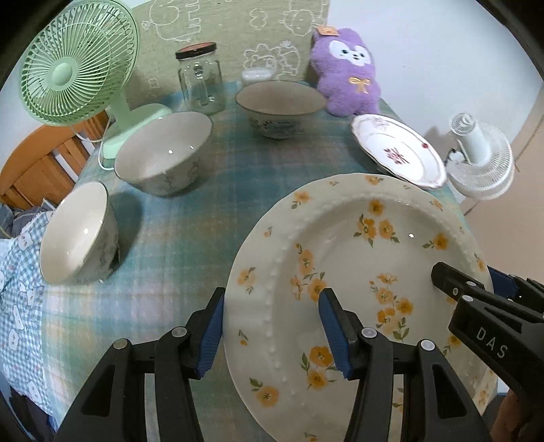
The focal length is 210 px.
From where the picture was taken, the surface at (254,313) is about 102 millimetres away.
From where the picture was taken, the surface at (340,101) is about 314 millimetres away.
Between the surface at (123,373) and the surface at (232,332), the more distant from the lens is the surface at (232,332).
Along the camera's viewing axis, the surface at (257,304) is 104 millimetres out.
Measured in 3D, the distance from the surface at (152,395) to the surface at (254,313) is 168 millimetres.
